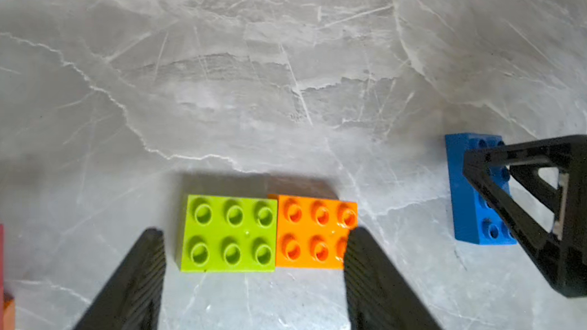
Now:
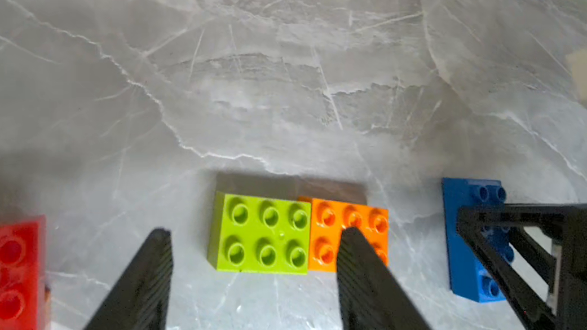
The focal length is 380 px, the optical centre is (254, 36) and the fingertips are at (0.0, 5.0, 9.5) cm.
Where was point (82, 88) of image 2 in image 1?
[44, 96]
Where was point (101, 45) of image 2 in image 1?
[62, 52]
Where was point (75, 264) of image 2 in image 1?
[38, 271]
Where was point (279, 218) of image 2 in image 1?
[244, 216]
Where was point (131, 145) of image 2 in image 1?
[94, 150]
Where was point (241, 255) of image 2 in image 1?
[205, 255]
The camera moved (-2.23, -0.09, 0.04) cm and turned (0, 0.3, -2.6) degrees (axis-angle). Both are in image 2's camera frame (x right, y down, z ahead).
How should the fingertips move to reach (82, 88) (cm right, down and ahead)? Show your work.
Same point in image 1: (44, 96)
Lens distortion: small
Corrected for the turn = (44, 96) rotated by (0, -0.3, 2.6) degrees = (39, 87)
Disparity in x = 39 - 82 = -43 px
Pixels from centre = 39 - 254 = -215 px
Depth = (focal length × move right - pixels from centre × move ahead) / disparity = (380 × (-2.23) - (-215) × 0.04) / (-43) = (-847.4 - (-8.6)) / (-43) = -838.8 / (-43) = 19.5 cm
Right of the camera ≈ -8.8 cm
Down from the camera ≈ 2.5 cm
Offset = (right, down, depth) - fingertips = (-8.8, 2.5, 19.5) - (0.0, 5.0, 9.5) = (-8.8, -2.5, 10.0) cm
If I closed now, would that point be between the fingertips? no
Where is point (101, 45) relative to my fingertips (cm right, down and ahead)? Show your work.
Same point in image 1: (62, 52)
Lens distortion: small
Corrected for the turn = (62, 52) rotated by (0, -0.3, 2.6) degrees = (59, 43)
Disparity in x = 59 - 101 = -42 px
Pixels from centre = 59 - 254 = -195 px
Depth = (focal length × move right - pixels from centre × move ahead) / disparity = (380 × (-2.23) - (-195) × 0.04) / (-42) = (-847.4 - (-7.8)) / (-42) = -839.6 / (-42) = 20.0 cm
Right of the camera = (x - centre x) × depth / focal length = (101 - 254) × 20.0 / 380 = -8.1 cm
Down from the camera = (y - centre y) × depth / focal length = (45 - 36) × 20.0 / 380 = 0.5 cm
Offset = (right, down, depth) - fingertips = (-8.1, 0.5, 20.0) - (0.0, 5.0, 9.5) = (-8.1, -4.5, 10.5) cm
If I closed now, would that point be between the fingertips? no
